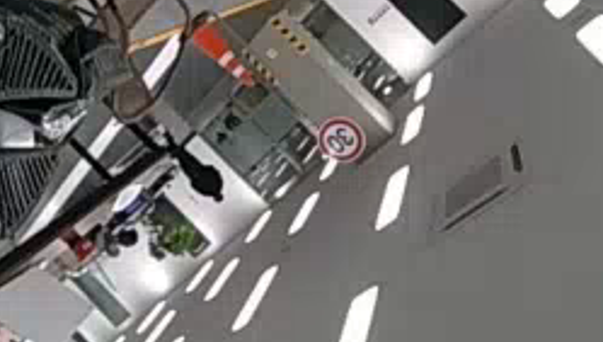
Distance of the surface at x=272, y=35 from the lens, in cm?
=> Roughly 695.8 centimetres.
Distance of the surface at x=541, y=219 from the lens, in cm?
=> Roughly 323.1 centimetres.
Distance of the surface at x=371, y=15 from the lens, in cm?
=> Roughly 795.4 centimetres.
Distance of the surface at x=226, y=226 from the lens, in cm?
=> Roughly 854.9 centimetres.
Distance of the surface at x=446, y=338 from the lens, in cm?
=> Roughly 304.3 centimetres.
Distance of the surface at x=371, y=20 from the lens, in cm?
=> Roughly 797.0 centimetres.
